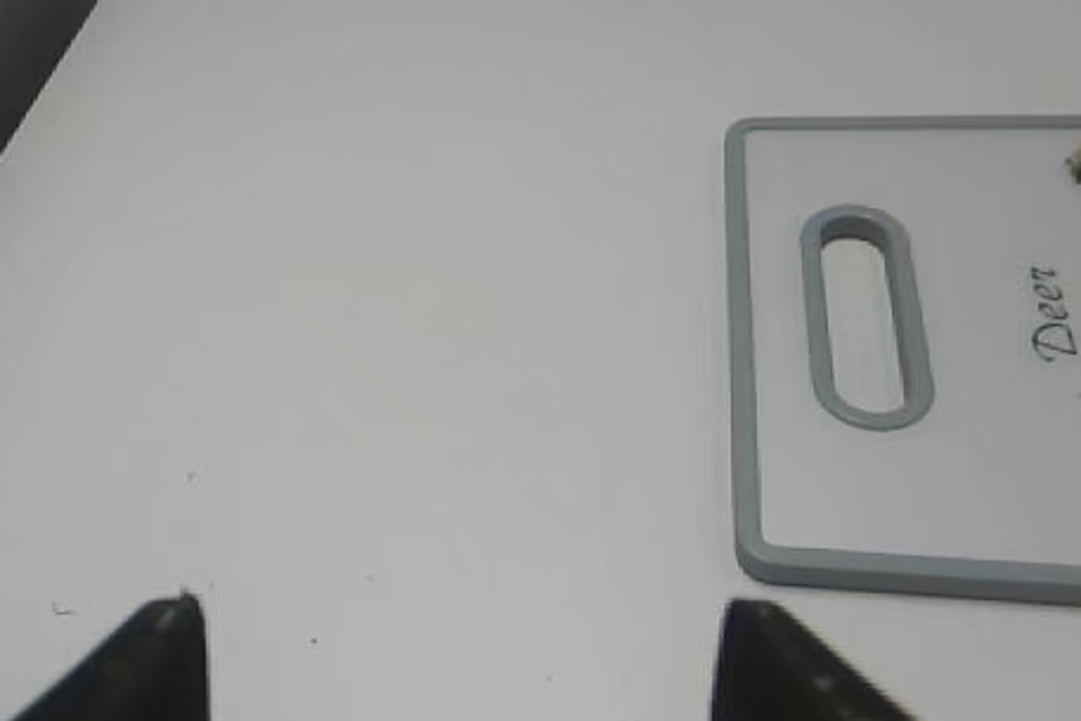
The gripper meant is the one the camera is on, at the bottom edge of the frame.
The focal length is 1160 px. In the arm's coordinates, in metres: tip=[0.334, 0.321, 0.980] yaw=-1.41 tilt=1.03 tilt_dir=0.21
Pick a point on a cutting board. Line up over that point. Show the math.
Cutting board: pixel (788, 530)
Where the gripper would land: below the image
Gap right in the image ≈ 0.094 m
Gap up in the image ≈ 0.152 m
Image right, in the arm's axes = (cos(yaw), sin(yaw)) = (cos(-1.41), sin(-1.41)) = (0.160, -0.987)
Image up, in the arm's axes = (-sin(yaw), cos(yaw)) = (0.987, 0.160)
Move = gap right × image right + gap up × image up = 0.094 × (0.160, -0.987) + 0.152 × (0.987, 0.160) = (0.165, -0.068) m
Goal = tip + move = (0.334, 0.321) + (0.165, -0.068) = (0.499, 0.253) m
Length of the move = √(0.165² + (-0.068)²) = 0.178 m
Lined up before the move (within 0.02 m)? 0.178 ≥ 0.02, so no
